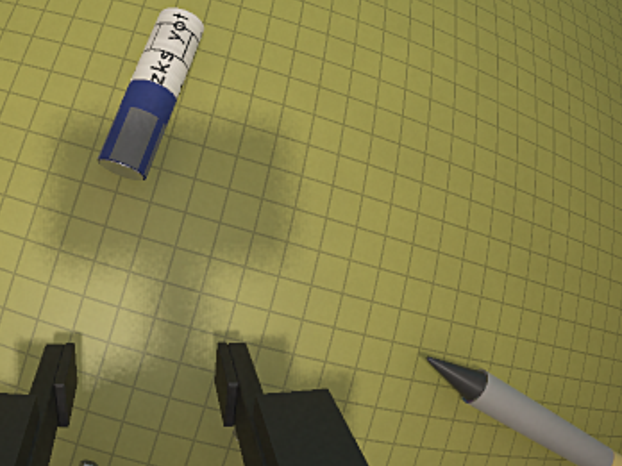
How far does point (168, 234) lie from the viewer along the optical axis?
5.38 inches

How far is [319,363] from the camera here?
14.6cm

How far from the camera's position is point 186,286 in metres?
0.14

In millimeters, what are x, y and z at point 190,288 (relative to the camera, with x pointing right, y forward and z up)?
(-32, 137, -15)

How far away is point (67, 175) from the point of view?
0.13m

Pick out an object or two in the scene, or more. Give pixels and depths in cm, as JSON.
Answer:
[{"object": "battery", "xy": [151, 95], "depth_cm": 12.6}, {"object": "marker", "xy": [531, 418], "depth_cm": 15.7}]

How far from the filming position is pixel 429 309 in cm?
16.1

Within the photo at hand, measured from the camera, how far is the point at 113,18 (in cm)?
14.0

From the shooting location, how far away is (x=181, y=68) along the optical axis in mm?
132

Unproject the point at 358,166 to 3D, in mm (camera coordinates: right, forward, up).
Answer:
(15, 159, 20)

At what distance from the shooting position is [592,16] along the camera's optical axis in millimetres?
218
